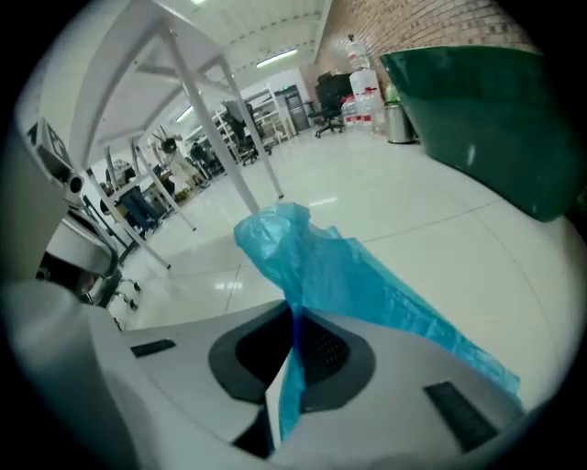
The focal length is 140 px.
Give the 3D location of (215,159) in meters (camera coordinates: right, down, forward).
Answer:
(-2.319, -2.091, 3.328)

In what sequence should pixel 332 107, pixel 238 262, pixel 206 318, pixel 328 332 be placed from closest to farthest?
pixel 328 332, pixel 206 318, pixel 238 262, pixel 332 107

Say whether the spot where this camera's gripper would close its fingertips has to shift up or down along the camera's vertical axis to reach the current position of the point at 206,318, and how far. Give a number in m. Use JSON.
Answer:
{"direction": "down", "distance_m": 0.190}

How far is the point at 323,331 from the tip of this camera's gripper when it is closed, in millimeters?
45

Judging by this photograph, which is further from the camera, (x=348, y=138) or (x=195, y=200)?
(x=195, y=200)

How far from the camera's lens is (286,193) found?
71.3 centimetres

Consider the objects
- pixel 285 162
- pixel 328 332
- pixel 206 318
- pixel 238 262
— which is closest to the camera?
pixel 328 332

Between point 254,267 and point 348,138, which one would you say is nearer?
point 254,267

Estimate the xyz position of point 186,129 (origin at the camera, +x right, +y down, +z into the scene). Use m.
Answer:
(-3.939, -3.688, 3.448)

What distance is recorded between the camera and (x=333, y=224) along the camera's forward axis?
16.49 inches

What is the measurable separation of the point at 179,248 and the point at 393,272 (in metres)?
1.07

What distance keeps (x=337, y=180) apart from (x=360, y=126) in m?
1.23

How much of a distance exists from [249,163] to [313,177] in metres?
2.27

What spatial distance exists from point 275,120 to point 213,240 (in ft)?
15.09

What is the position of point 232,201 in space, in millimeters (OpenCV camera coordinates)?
(-479, -231, 968)

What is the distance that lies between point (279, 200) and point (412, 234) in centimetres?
56.8

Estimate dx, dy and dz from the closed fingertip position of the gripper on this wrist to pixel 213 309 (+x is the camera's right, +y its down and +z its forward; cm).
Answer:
(-22.8, 16.8, 21.8)

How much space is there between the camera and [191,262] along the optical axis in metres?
0.54

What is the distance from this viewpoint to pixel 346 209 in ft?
1.48

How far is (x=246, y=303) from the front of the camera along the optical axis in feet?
1.03

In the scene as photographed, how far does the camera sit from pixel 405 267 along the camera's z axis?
244 millimetres

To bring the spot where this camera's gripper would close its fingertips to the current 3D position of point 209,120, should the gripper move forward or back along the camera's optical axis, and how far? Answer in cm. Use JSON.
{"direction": "forward", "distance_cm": 10.9}

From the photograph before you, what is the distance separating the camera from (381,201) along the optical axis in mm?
419

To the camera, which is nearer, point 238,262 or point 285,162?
point 238,262

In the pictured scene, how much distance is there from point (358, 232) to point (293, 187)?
48.6 centimetres

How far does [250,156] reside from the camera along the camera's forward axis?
2.37 metres

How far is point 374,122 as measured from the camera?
994 mm
